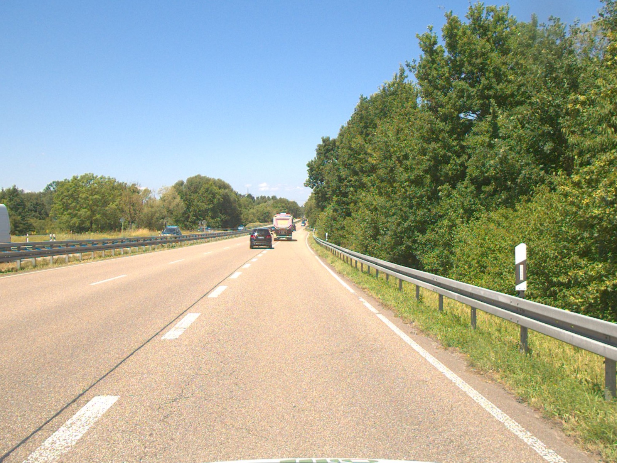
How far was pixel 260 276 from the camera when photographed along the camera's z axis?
21554 mm

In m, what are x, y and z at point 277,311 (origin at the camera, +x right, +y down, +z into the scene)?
(-0.61, 1.50, 12.27)

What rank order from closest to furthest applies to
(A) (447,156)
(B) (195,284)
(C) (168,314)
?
(C) (168,314) < (B) (195,284) < (A) (447,156)

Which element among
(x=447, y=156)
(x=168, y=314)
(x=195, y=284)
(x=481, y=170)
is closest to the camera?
(x=168, y=314)

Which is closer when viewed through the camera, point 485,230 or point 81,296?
point 81,296

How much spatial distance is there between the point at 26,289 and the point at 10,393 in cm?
1114

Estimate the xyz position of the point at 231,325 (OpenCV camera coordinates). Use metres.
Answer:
(-1.27, 1.48, 10.26)

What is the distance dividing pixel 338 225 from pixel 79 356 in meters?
45.3

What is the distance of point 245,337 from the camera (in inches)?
360

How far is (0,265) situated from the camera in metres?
24.7

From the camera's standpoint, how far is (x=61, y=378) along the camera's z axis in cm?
644

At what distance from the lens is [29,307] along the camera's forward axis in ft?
40.7

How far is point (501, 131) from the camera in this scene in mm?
19539

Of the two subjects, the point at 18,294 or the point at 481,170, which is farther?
the point at 481,170

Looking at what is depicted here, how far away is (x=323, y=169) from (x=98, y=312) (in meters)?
55.7

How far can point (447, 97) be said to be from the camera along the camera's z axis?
22.4m

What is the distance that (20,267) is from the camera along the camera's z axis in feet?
81.7

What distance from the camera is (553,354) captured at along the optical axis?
314 inches

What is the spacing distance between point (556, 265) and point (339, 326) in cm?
422

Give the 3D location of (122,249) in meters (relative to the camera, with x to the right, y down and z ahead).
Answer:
(-12.12, 1.14, 40.45)

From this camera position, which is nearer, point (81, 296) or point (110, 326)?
point (110, 326)

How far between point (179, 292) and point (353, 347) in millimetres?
8131

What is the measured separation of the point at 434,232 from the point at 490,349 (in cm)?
1447
